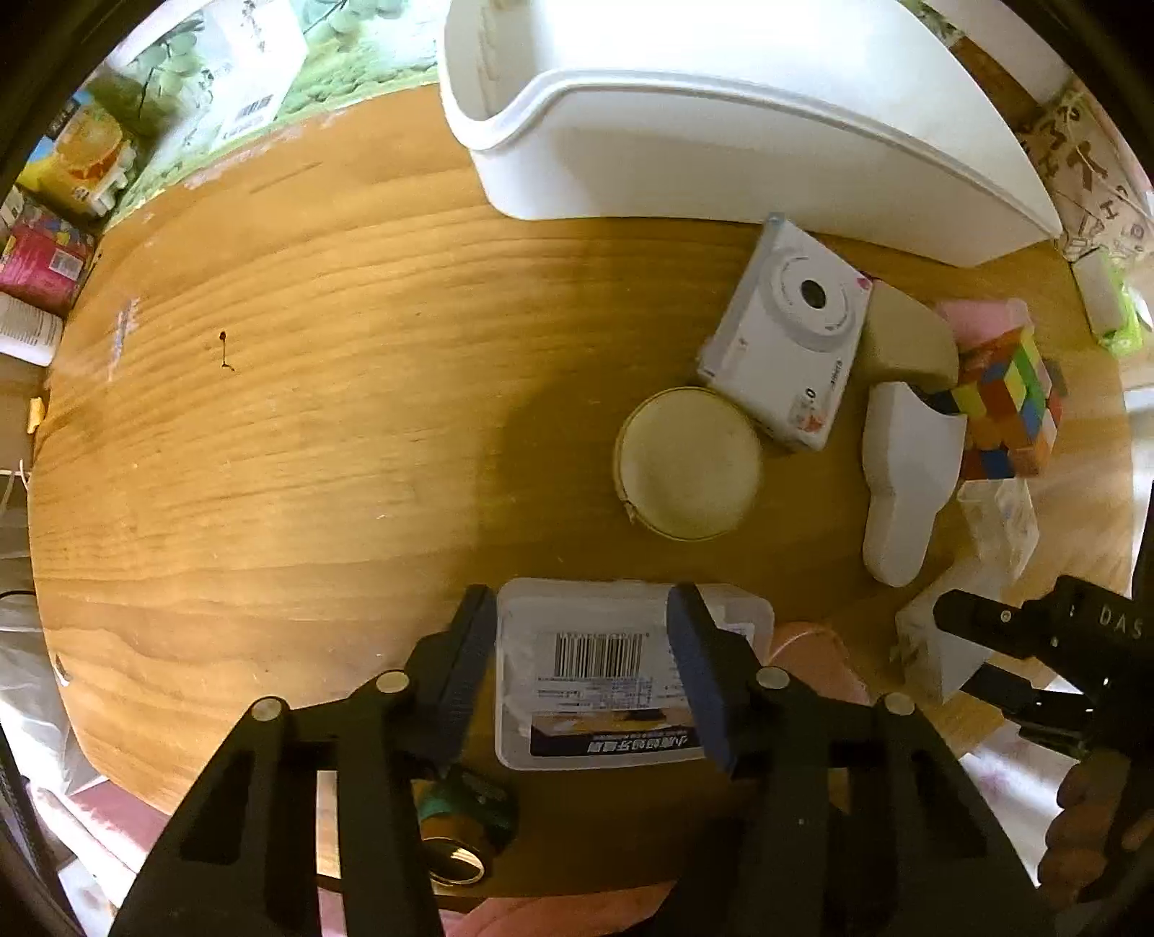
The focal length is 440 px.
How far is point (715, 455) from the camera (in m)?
0.143
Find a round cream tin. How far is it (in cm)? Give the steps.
Pixel: (686, 462)
Edges: (650, 531), (724, 399)
Size in the image = sqrt((724 - 650)^2 + (531 - 399)^2) = 151 px
True size: about 5.1 cm
Depth = focal length * true size / size in the image = 440 * 5.1 / 151 = 14.9 cm
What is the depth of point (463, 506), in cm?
15.4
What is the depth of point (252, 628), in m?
0.147
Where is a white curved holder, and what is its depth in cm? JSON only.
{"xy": [902, 476], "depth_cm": 14.5}
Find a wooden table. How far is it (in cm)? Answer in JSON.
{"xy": [289, 397], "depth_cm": 15.2}
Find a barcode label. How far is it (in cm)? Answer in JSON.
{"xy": [599, 685], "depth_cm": 12.1}
